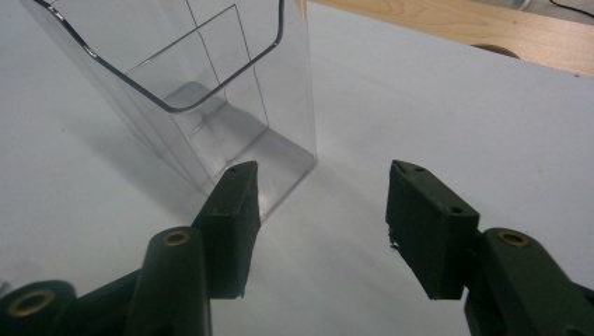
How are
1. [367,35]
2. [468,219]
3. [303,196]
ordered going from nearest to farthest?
[468,219] → [303,196] → [367,35]

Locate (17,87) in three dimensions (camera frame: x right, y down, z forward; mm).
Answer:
(-236, -68, 256)

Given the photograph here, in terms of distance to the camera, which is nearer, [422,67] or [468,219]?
[468,219]

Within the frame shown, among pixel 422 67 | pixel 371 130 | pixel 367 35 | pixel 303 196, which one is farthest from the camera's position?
pixel 367 35

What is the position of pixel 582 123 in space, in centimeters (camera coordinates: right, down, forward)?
(16.4, -2.5, 17.4)

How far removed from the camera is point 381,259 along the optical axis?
14.3cm

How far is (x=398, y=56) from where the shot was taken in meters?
0.224

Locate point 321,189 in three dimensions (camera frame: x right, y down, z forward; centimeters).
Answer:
(1.4, 1.2, 16.8)

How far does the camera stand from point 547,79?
196 mm

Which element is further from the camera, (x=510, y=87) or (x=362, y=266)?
(x=510, y=87)

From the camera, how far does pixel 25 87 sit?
254 millimetres

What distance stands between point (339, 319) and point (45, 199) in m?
0.187

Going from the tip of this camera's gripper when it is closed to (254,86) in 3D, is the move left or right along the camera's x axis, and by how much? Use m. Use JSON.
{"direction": "left", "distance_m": 0.029}

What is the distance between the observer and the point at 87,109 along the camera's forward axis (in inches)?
9.01

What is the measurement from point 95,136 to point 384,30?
23.2 centimetres

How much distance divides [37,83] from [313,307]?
0.952 feet

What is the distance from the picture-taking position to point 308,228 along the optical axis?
0.511ft

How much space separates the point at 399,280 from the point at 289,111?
0.102 m

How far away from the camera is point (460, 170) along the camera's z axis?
6.51 inches

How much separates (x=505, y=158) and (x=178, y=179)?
18.7cm

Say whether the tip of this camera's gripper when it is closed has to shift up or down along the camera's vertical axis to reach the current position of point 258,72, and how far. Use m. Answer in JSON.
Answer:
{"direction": "up", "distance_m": 0.050}

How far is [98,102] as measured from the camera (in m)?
0.232

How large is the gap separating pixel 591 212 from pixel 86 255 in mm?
255

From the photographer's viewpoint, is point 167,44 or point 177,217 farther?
point 167,44

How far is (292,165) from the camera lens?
0.584ft

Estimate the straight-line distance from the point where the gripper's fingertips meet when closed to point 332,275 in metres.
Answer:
0.053

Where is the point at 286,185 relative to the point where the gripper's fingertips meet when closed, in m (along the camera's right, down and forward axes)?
(-0.014, 0.004, 0.059)
